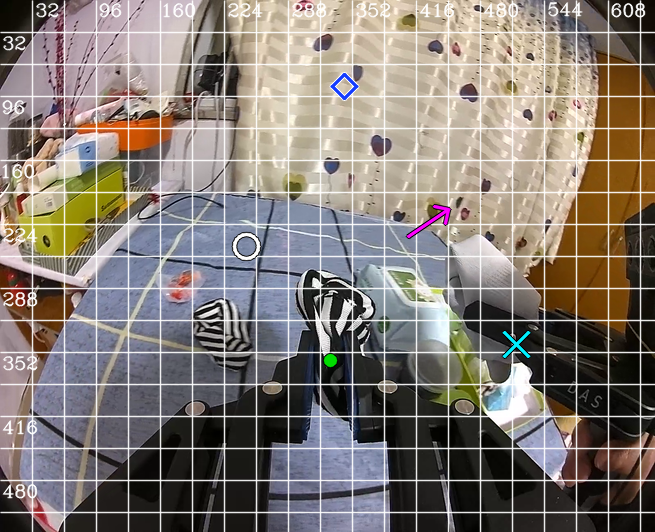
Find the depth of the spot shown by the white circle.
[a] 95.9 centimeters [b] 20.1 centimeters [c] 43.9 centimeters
c
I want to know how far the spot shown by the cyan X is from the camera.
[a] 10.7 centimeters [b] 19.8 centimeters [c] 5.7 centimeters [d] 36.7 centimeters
a
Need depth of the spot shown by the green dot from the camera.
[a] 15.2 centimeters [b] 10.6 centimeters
b
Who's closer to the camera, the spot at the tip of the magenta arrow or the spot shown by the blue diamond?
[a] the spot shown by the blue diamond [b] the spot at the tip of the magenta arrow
a
